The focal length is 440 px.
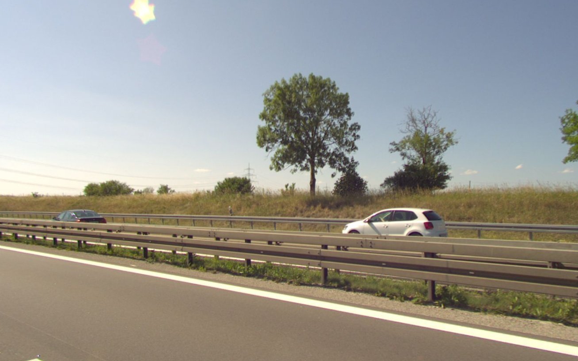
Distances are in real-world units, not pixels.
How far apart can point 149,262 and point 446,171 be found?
23.5 meters

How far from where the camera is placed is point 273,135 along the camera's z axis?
31.4 m

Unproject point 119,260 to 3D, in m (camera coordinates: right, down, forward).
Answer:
(-4.63, 2.13, 11.92)

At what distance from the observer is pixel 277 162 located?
106ft

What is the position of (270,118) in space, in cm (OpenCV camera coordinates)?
(-133, -423, 3117)

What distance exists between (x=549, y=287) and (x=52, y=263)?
11.3 metres

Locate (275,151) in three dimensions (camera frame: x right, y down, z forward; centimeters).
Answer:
(-99, -209, 3312)

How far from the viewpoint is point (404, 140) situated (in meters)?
30.6

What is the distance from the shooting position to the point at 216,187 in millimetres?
41592

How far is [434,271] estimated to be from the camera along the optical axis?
625 cm

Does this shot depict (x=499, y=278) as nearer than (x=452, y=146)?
Yes

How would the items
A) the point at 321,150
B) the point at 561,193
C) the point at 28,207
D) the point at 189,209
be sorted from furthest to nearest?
the point at 28,207, the point at 189,209, the point at 321,150, the point at 561,193

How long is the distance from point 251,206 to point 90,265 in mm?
23331

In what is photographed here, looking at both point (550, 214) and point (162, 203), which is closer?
point (550, 214)

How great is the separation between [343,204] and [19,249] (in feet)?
61.8

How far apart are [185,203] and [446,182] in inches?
939

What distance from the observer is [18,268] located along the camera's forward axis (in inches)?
422

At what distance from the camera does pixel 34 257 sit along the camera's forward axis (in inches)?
512

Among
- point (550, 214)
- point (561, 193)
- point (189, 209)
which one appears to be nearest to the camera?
point (550, 214)

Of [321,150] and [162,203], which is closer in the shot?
[321,150]

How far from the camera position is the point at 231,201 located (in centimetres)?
3690

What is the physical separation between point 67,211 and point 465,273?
57136 mm

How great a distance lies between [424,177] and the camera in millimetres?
29650
